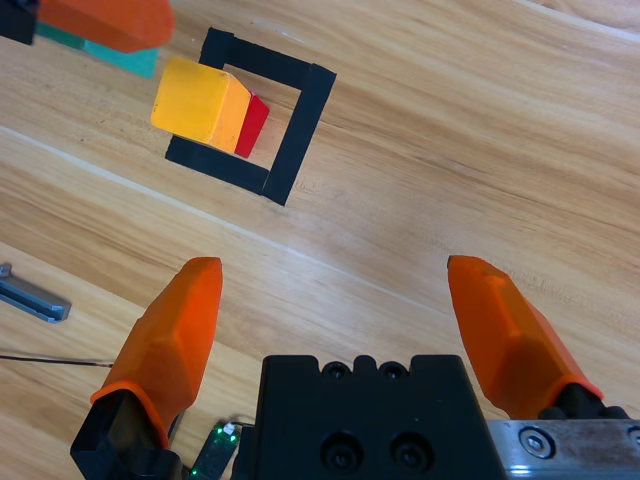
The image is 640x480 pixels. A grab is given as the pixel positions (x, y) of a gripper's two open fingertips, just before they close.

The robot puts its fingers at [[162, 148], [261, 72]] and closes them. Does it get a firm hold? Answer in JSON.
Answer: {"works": true}

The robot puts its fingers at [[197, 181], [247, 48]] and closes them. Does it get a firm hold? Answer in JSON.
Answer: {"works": true}

